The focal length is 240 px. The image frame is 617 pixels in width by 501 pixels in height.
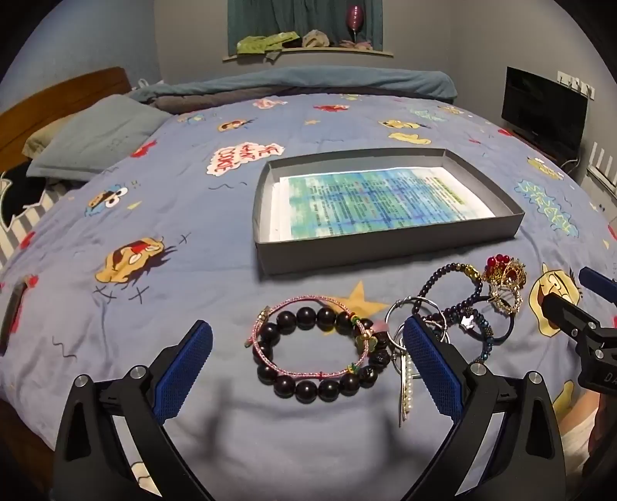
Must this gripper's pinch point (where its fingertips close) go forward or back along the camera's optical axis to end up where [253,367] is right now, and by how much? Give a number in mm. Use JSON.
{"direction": "forward", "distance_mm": 23}

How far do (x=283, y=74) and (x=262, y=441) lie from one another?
1.31m

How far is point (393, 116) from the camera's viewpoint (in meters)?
0.62

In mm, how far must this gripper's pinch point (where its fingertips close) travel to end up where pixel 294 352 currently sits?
48

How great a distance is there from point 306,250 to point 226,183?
230 millimetres

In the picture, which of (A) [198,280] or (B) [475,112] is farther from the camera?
(B) [475,112]

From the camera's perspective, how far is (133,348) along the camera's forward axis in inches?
6.00

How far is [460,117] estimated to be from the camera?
0.69 m

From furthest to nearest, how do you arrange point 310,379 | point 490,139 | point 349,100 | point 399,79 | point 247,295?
point 399,79
point 349,100
point 490,139
point 247,295
point 310,379

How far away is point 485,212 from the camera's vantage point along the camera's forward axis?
0.801 ft

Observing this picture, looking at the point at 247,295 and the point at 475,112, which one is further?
the point at 475,112

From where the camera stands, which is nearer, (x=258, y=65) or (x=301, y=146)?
(x=301, y=146)

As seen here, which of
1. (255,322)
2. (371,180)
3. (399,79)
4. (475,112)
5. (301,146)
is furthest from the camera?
(475,112)

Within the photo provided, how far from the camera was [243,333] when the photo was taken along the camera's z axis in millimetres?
170

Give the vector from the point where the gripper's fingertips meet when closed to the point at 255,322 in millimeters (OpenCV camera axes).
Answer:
(-39, 16, 40)

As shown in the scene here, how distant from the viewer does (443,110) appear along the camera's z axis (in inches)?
29.68

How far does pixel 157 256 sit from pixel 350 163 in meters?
0.29

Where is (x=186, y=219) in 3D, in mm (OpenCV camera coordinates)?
(-164, -47, 288)

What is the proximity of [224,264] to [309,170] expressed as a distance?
193 mm

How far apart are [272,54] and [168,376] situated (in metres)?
2.42

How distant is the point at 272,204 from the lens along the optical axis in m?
0.29

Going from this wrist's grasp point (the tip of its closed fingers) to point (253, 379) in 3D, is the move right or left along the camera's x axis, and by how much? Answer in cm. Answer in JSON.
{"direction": "left", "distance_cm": 3.9}

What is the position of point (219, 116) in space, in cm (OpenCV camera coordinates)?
(-33.3, -51.7, 73.7)

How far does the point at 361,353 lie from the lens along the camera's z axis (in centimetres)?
15.8

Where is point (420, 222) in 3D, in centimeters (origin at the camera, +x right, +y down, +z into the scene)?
(12.5, -3.6, 24.3)

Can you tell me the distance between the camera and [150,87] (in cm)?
86.6

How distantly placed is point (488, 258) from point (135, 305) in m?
0.34
